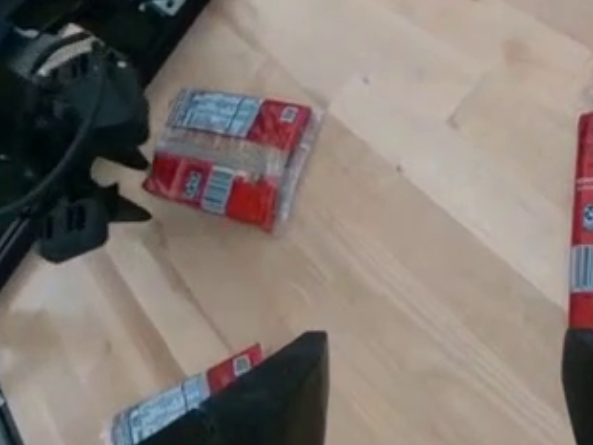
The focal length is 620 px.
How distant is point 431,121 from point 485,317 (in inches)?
5.83

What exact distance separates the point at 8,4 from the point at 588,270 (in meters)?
0.48

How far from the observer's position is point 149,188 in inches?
22.77

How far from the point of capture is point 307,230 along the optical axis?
1.560 feet

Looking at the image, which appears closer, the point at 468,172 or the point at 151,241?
the point at 468,172

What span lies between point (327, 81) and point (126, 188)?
23.1 centimetres

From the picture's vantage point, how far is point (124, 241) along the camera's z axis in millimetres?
598

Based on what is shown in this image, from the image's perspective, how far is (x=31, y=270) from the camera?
67.6cm

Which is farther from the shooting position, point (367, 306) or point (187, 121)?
point (187, 121)

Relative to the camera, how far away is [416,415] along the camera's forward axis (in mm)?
381

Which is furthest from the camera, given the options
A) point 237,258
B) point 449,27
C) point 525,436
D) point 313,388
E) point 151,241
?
point 151,241

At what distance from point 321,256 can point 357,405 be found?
0.11 meters

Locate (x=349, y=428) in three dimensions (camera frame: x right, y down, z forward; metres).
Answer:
(0.036, 0.138, 0.406)

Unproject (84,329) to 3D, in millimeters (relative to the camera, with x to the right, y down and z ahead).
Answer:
(-192, 99, 597)

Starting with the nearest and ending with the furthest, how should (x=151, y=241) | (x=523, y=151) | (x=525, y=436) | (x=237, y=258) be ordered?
(x=525, y=436) < (x=523, y=151) < (x=237, y=258) < (x=151, y=241)

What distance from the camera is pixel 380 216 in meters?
0.44

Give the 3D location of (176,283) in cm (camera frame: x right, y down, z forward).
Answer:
(-10.0, 5.3, 54.2)

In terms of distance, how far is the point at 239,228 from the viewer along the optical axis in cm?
51.8

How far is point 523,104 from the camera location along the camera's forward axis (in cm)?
39.7

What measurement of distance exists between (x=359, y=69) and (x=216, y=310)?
22.2 centimetres

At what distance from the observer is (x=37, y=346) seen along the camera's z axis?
2.074ft

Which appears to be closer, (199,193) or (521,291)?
(521,291)

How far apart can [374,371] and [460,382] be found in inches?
2.43
